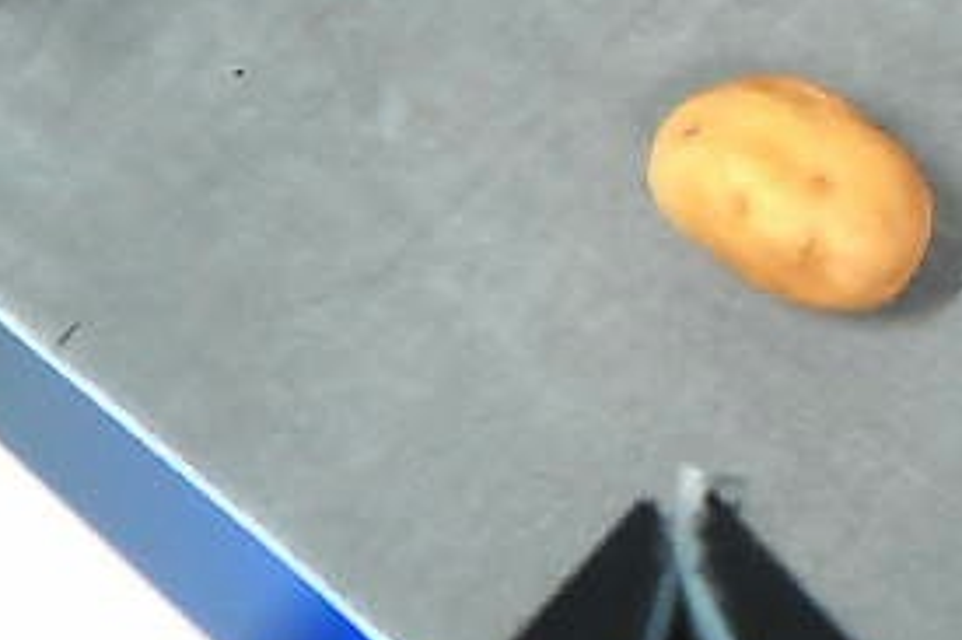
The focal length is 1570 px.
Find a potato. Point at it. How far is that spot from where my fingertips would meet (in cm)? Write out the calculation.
Where the fingertips would meet: pixel (683, 536), depth ≈ 13.4 cm
Potato: pixel (771, 169), depth ≈ 46.2 cm
Ahead = object depth - fingertip depth = 46.2 - 13.4 = 32.8 cm
Right of the fingertips ≈ 2.5 cm
Down from the fingertips ≈ -4.4 cm
Straight-line distance = √(ahead² + right² + down²) = √(32.8² + 2.5² + (-4.4)²) = 33.2 cm
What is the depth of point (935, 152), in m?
0.518
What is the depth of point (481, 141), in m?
0.539
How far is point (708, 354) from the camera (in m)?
0.493
